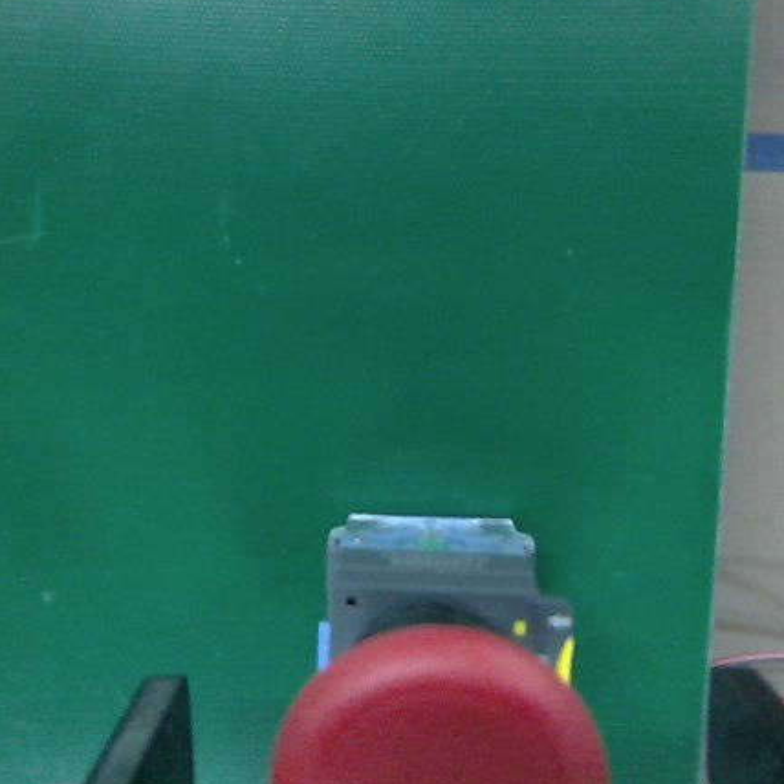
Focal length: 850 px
Prompt: How far do I need to slide sideways to line up with the red button near (433, 722)? Reply in plain English.
Response: Estimate: 0.4 centimetres to the left.

Prompt: Need depth of the red button near (433, 722) from the camera. Reply in plain English.
Response: Somewhere near 12.9 centimetres.

